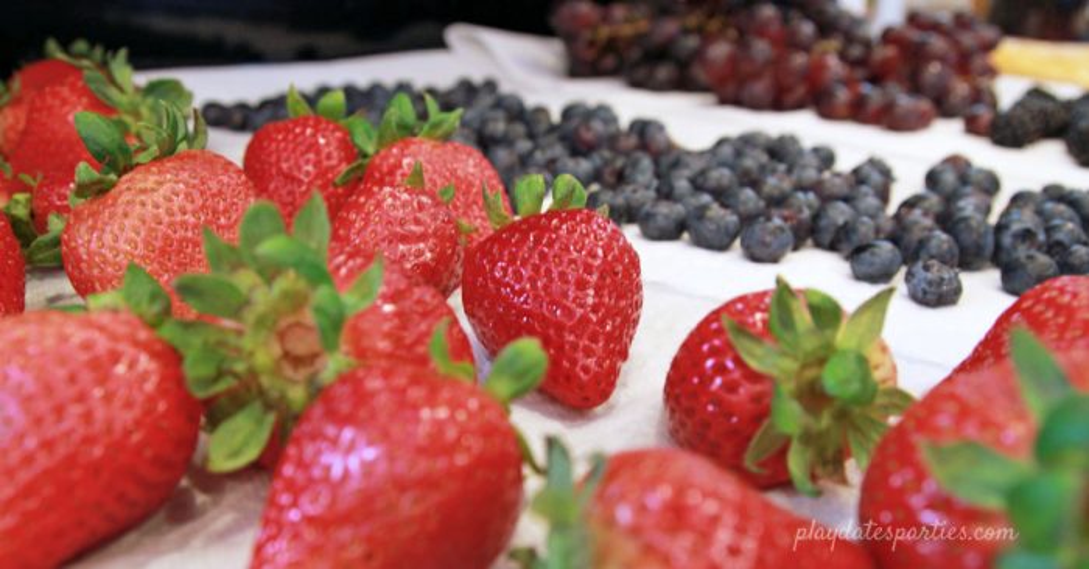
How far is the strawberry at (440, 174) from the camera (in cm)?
32.5
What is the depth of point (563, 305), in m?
0.277
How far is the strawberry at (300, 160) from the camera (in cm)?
33.5
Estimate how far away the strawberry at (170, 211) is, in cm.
28.7
